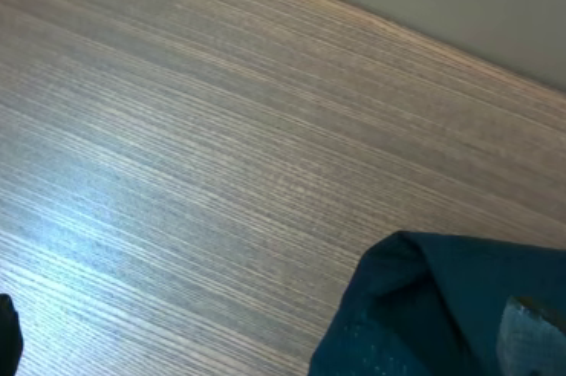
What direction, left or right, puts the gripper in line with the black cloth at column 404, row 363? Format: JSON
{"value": "right"}

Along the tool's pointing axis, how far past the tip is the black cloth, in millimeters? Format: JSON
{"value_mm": 86}

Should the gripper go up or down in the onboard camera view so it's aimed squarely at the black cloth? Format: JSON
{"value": "down"}

